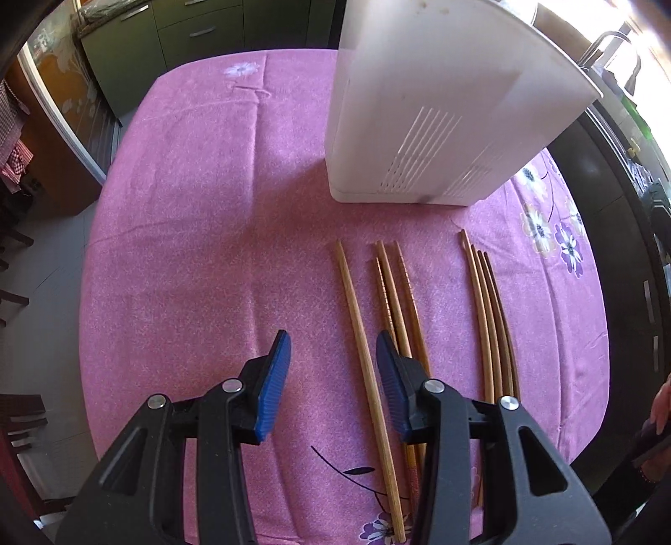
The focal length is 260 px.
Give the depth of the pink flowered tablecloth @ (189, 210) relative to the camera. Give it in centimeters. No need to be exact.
16cm
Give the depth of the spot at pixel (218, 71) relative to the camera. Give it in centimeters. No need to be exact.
22cm
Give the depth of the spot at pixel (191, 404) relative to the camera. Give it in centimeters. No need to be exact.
7cm
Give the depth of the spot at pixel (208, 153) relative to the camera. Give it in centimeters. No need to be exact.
18cm
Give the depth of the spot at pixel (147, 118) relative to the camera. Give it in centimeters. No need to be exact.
19cm
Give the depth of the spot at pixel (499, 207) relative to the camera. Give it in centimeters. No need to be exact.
21cm
